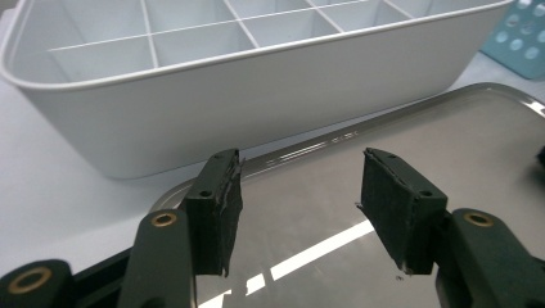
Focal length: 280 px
Depth estimate for the white divided box at (257, 96), please. Roughly 15.6 cm from the viewpoint.
Which of these is closer to the viewer: the point at (460, 286) or the point at (382, 276)? It's the point at (460, 286).
depth of the point at (188, 195) 7.2 cm from the camera.
For the point at (35, 143) and the point at (52, 232), how much farther from the camera is the first? Something like 4.2 cm.
From this vantage point, how far off is the point at (278, 68)? The point at (278, 68) sits about 14.6 cm away.
The point at (171, 130) is how far from the camera? Looks like 15.1 cm.
